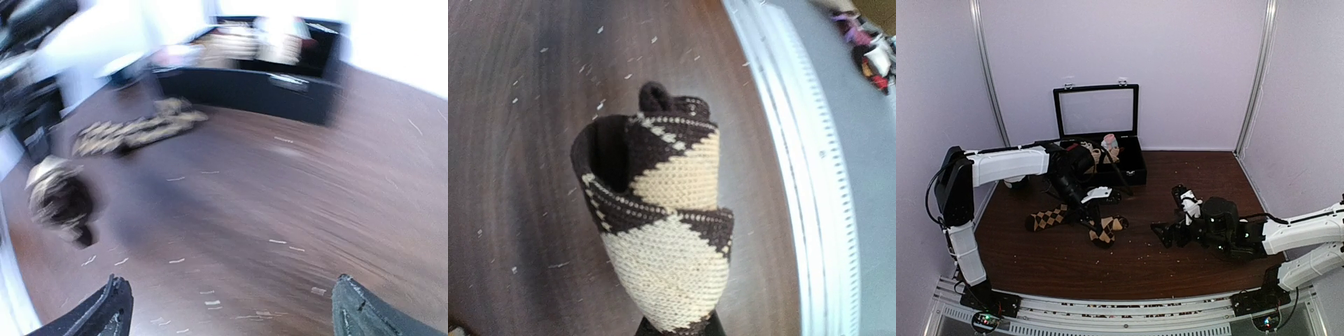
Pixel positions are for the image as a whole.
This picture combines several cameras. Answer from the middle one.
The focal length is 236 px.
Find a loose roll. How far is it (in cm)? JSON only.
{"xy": [666, 232], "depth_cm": 5.6}
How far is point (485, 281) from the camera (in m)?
0.150
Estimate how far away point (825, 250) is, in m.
0.251
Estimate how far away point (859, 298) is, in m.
0.256
